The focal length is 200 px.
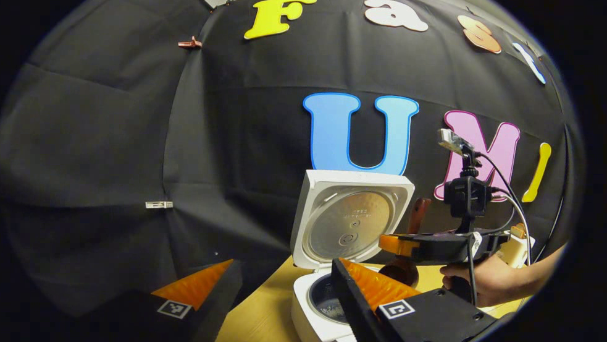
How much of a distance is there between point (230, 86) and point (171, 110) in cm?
24.0

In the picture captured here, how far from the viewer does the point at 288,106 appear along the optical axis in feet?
1.877

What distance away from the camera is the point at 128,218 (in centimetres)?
41.9

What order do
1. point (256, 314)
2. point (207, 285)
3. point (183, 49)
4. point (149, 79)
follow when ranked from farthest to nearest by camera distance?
point (183, 49)
point (149, 79)
point (256, 314)
point (207, 285)

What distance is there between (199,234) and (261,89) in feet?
2.104

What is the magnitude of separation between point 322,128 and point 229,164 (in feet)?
1.152

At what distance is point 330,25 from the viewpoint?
1.631ft

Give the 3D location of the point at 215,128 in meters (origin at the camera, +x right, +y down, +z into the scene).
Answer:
(-0.315, -0.176, 0.646)

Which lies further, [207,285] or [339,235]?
[339,235]

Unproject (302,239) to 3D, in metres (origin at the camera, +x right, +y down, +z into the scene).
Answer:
(0.000, 0.142, 0.342)

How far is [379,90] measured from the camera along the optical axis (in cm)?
49.8

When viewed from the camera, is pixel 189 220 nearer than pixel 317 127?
No

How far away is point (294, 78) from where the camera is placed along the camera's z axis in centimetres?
55.2

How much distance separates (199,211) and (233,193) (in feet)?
0.508

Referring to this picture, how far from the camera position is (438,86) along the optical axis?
1.446 ft

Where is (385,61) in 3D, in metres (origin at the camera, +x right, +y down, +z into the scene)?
(0.255, -0.373, 0.479)

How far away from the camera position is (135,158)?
0.455 m

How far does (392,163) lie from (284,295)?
0.523 meters

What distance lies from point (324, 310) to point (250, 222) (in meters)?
0.463

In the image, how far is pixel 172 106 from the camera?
1.879 ft

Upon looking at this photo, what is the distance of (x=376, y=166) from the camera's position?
1.761 feet

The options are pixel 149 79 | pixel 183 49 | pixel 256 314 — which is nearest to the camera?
pixel 256 314

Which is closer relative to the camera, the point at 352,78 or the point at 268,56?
the point at 352,78
